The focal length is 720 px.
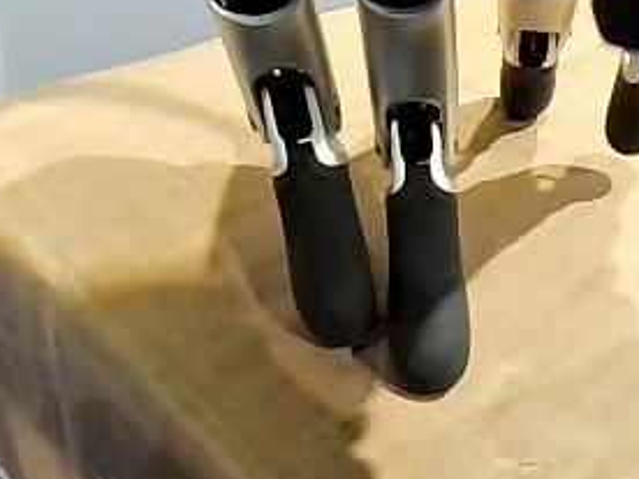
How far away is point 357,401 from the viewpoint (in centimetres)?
13.1

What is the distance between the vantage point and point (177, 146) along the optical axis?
0.580 ft

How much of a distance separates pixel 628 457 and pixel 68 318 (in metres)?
0.108

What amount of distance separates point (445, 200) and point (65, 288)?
0.075m

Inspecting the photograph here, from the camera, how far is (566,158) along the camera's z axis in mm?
174

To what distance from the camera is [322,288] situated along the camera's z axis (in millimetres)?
131

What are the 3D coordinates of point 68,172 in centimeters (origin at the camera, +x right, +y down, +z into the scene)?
(-5.2, -1.4, 17.3)

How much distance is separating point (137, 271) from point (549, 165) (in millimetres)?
96

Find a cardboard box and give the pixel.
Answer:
(165,320)

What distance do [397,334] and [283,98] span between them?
0.046 metres

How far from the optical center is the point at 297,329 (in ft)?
0.462

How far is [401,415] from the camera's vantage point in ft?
0.419

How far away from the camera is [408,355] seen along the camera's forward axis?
0.129 meters

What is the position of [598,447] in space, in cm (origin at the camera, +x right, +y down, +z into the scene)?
(4.9, 3.7, 11.9)

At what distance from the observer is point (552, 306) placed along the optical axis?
14.1 centimetres
